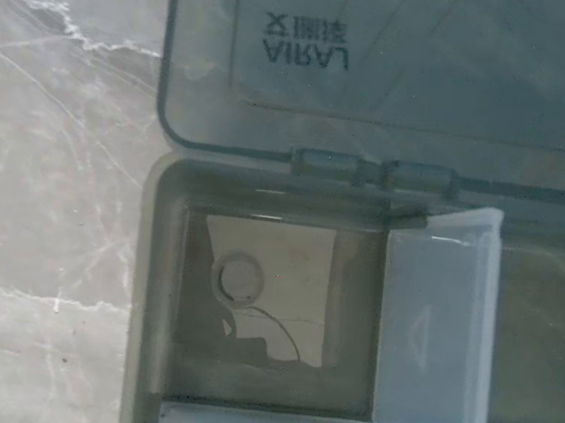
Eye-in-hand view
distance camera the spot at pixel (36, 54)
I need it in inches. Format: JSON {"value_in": 5.9}
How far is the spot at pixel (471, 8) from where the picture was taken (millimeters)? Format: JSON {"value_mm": 174}
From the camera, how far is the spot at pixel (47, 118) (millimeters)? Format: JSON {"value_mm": 150}
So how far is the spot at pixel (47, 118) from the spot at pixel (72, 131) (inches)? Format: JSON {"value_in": 0.3}
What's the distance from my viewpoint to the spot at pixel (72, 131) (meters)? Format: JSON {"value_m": 0.151}
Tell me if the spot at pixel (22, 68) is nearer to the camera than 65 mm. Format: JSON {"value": false}
